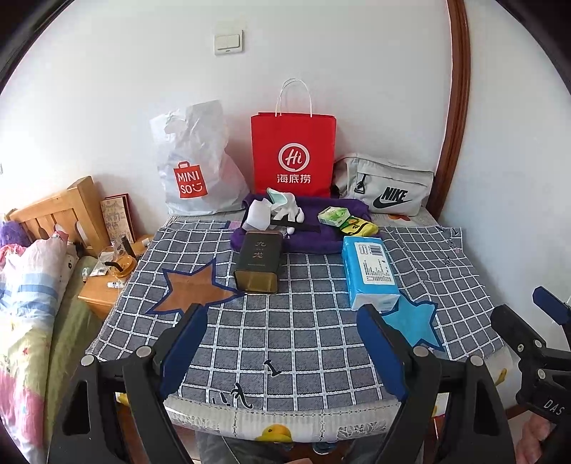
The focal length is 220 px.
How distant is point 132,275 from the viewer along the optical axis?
42.1 centimetres

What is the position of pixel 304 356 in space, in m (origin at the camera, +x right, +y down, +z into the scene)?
(0.035, 0.172, 0.317)

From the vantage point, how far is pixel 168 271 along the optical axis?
1.446ft

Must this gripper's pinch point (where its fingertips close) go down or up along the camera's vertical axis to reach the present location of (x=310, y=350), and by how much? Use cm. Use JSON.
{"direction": "down", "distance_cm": 13.0}

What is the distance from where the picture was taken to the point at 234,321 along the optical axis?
361mm

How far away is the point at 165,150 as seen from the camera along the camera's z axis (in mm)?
468

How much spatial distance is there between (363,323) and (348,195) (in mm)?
595

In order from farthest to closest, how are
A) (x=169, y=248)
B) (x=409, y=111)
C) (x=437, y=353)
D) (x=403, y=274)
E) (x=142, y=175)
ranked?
(x=142, y=175) → (x=409, y=111) → (x=169, y=248) → (x=403, y=274) → (x=437, y=353)

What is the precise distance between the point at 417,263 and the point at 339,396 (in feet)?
1.225

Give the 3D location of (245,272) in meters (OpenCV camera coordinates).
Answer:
(-0.064, 0.043, 0.379)

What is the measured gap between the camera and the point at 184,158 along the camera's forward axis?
474 millimetres

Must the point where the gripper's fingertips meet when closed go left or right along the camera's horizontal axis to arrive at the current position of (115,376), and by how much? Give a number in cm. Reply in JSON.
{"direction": "left", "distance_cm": 6.4}

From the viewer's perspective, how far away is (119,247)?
0.676 meters

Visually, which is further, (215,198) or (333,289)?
(215,198)

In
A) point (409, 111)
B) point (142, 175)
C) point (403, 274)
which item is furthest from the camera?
point (142, 175)

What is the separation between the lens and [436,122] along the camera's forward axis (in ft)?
1.851

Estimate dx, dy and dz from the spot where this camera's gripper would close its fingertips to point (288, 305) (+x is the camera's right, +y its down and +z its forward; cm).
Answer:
(1.3, 7.0, 26.2)

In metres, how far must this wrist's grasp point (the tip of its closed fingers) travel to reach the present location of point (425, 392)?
0.095

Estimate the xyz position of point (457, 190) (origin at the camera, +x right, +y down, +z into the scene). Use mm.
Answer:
(674, -221, 620)

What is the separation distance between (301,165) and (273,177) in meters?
0.087

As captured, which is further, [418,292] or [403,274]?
[403,274]

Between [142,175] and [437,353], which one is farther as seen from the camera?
[142,175]

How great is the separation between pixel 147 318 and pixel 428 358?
1.402 feet

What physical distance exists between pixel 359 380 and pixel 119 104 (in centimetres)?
102.6

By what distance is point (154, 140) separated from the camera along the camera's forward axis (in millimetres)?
481

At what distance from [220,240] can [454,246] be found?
68.6cm

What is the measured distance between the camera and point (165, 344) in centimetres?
7.5
